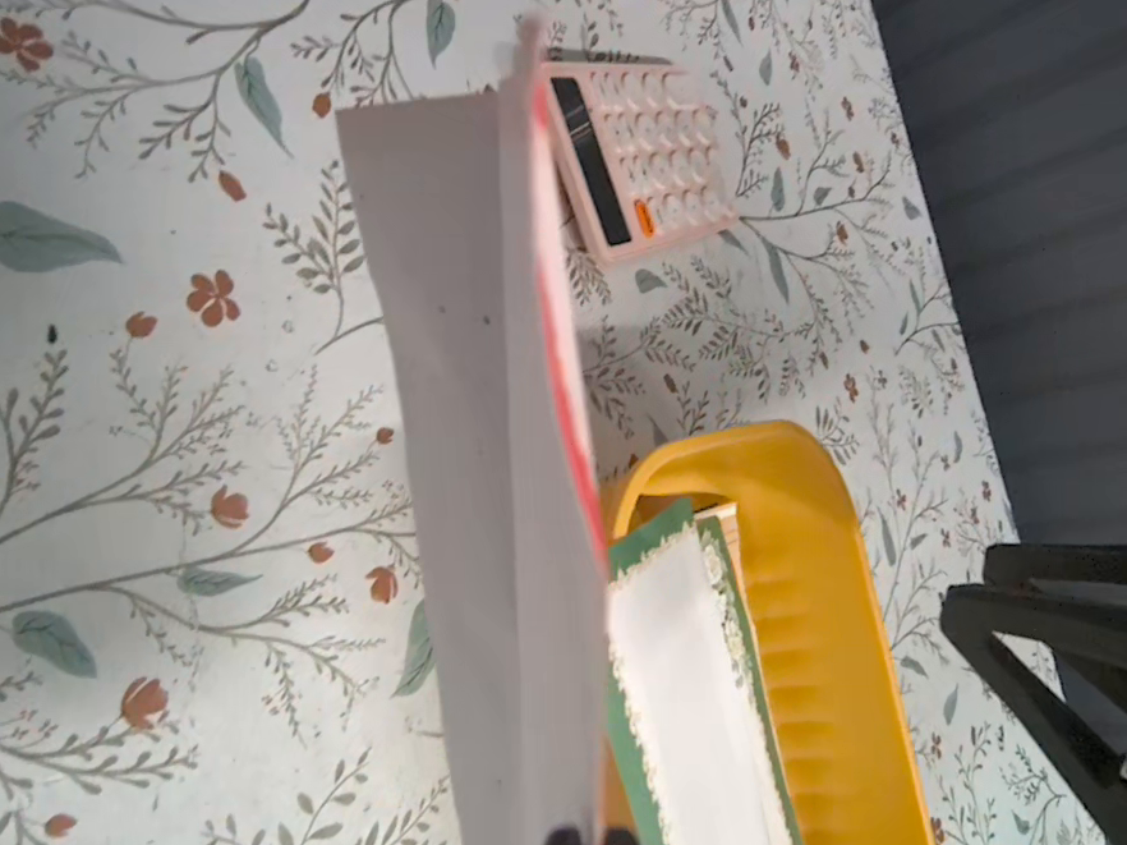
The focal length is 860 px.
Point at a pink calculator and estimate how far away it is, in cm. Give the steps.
Pixel: (643, 175)
Edge pixels: (618, 54), (660, 248)
Span in pixels = √((660 − 618)² + (248 − 54)²) = 198 px
Actual span ≈ 9.0 cm
Depth = focal length × actual span / span in pixels = 860 × 9.0 / 198 = 39.1 cm
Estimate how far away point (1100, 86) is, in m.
0.68
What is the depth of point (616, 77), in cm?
40.6
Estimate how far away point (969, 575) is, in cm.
60.3
